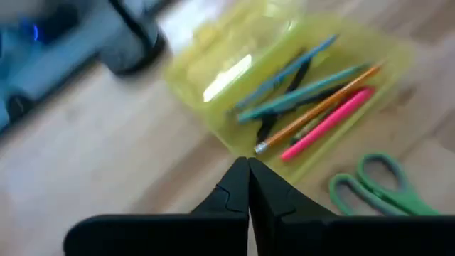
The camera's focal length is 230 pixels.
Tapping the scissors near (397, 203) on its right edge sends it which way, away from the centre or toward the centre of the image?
Toward the centre
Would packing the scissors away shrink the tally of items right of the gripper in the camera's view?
Yes
